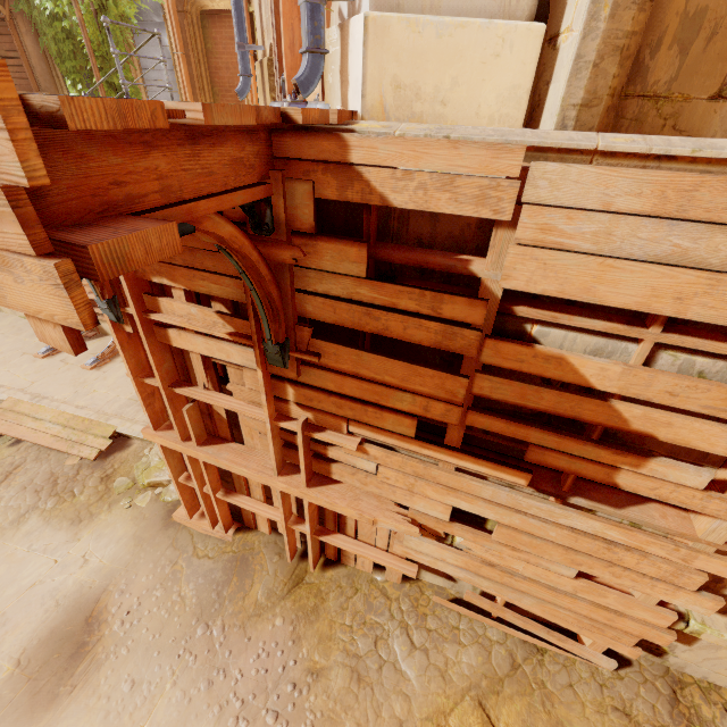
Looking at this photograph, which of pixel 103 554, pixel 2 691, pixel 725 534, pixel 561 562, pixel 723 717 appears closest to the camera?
pixel 725 534

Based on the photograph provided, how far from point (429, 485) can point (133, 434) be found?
6.17 m

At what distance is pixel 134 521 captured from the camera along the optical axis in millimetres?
5375

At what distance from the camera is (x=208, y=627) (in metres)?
4.01

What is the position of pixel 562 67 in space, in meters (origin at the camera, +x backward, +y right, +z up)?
(-2.20, 1.21, 1.79)

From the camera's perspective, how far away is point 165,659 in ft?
12.4

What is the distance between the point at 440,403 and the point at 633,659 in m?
3.42

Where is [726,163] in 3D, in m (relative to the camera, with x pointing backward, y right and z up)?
(-1.58, 1.57, 0.87)

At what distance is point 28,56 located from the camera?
1184 centimetres

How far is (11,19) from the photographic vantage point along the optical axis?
37.3 feet

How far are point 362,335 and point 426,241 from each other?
75 centimetres

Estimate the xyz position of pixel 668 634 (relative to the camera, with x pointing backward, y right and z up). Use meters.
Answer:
(-2.87, 2.41, -2.14)

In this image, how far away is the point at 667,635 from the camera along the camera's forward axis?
2.87 meters

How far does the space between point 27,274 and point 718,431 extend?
9.88 ft

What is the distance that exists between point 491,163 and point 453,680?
4.39 m

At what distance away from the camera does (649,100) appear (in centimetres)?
225

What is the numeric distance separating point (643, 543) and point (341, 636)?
121 inches

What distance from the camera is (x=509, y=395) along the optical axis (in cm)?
227

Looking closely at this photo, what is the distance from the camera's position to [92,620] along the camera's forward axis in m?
4.19

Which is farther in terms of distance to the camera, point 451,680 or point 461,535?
point 451,680

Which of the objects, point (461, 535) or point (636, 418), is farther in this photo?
point (461, 535)

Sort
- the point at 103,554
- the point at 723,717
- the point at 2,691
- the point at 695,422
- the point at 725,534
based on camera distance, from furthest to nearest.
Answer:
the point at 103,554
the point at 2,691
the point at 723,717
the point at 725,534
the point at 695,422

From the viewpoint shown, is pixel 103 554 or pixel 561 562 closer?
pixel 561 562
